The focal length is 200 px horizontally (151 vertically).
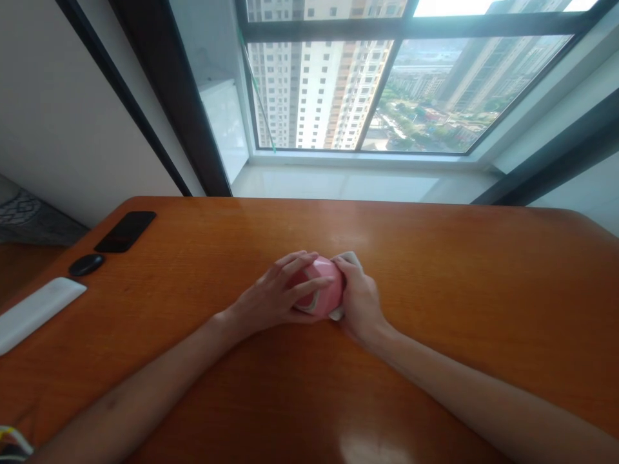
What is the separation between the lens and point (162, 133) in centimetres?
40.2

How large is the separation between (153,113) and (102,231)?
1.284 ft

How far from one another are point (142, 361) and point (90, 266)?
282 mm

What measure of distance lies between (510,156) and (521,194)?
1673 mm

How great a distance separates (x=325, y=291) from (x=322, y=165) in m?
1.973

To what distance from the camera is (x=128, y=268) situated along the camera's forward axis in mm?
371

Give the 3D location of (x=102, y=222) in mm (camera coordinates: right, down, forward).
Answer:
(-559, -34, 456)

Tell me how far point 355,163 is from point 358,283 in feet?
6.481

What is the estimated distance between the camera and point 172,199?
543 millimetres

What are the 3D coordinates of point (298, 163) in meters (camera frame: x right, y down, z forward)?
(-0.120, -0.906, 1.975)

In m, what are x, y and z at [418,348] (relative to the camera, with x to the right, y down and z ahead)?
(0.119, 0.171, 0.248)

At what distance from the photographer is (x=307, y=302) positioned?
283mm

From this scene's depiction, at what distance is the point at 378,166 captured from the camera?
6.667ft

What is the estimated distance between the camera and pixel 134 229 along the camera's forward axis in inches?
17.50

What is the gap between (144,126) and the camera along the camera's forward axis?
0.355 metres

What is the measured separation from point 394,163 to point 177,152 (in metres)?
2.032

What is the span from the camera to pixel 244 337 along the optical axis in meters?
0.279

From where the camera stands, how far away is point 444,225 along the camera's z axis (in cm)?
54.3
